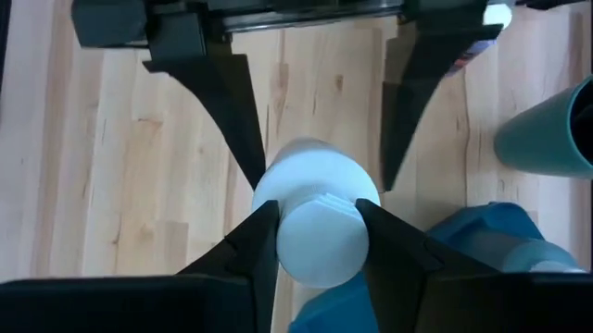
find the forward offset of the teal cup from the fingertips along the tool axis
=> 140 millimetres
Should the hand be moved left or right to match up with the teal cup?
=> right
